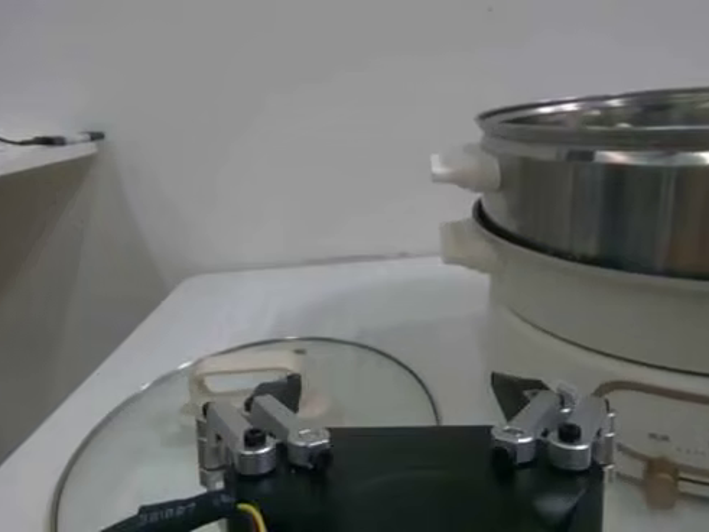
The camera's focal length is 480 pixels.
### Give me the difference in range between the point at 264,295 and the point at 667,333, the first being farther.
About 387 mm.

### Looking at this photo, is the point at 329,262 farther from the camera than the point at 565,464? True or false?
true

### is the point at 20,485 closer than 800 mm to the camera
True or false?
true

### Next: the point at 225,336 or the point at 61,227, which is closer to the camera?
Looks like the point at 225,336.

